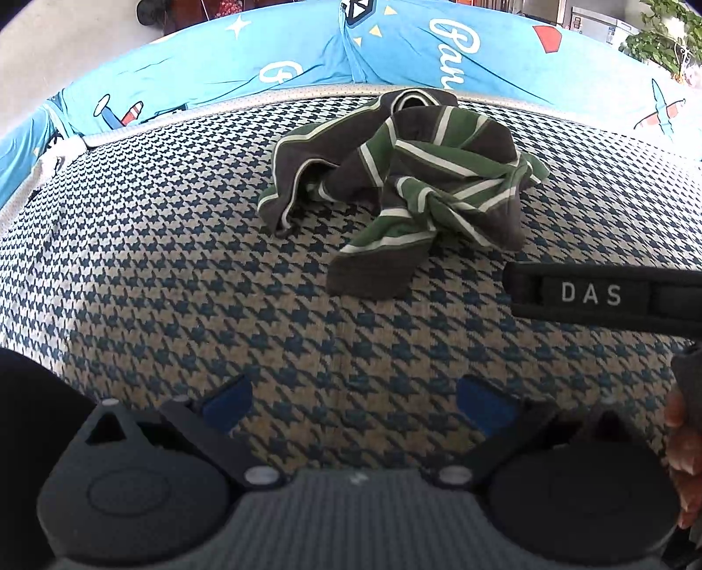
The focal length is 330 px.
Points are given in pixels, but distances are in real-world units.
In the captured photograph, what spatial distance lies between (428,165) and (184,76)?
1.760ft

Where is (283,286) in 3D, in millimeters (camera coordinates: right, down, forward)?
(-56, -12, 242)

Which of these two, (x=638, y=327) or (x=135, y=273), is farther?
(x=135, y=273)

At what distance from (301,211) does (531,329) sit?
0.729ft

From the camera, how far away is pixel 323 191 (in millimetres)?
267

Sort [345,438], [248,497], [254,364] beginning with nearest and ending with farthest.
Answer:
1. [248,497]
2. [345,438]
3. [254,364]

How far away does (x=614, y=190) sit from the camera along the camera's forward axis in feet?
1.006

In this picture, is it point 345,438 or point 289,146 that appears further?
point 289,146

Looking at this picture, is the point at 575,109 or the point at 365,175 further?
the point at 575,109

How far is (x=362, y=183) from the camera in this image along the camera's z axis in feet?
0.829

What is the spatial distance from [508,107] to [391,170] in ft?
1.204

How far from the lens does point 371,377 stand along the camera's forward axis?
19.7 centimetres

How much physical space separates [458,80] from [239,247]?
45.3 centimetres

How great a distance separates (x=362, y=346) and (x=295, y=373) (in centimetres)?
4.6

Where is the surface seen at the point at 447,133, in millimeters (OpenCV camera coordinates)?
(69, -130, 220)

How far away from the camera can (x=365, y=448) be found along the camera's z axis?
0.569 feet

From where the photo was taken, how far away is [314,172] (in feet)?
0.870

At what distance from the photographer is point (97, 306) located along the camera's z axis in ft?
0.782

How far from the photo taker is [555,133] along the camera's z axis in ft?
1.242

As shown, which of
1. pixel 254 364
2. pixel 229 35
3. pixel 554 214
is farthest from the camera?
pixel 229 35

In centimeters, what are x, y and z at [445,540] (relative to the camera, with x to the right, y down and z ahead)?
(1.5, 3.9, 4.2)

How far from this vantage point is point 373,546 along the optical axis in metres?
0.042

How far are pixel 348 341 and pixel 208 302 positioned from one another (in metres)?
0.115
